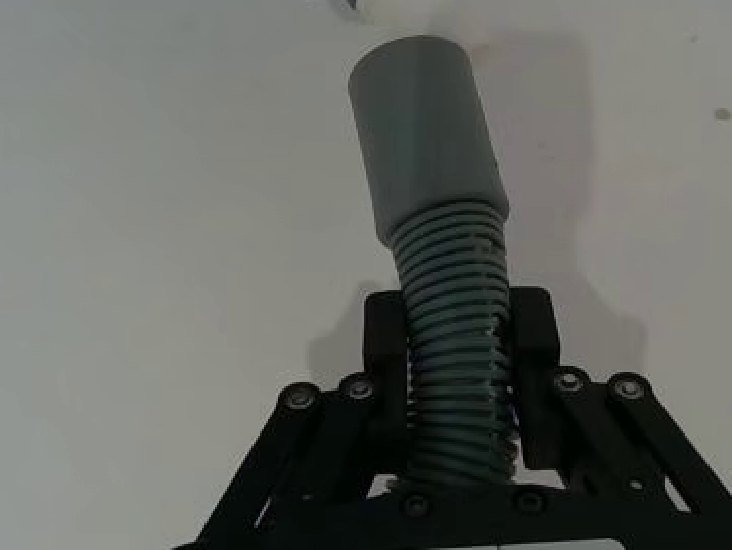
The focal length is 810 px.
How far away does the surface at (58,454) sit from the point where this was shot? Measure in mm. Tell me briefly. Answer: The distance from the camera to the surface at (58,454) is 213 millimetres.
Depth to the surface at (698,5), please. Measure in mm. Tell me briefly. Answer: The z-distance from the camera to the surface at (698,5) is 239 millimetres.
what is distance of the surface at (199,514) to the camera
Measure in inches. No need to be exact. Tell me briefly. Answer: From the viewpoint of this photo, the surface at (199,514) is 8 inches away.
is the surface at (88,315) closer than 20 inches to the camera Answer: Yes.
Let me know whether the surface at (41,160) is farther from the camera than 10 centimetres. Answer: Yes.
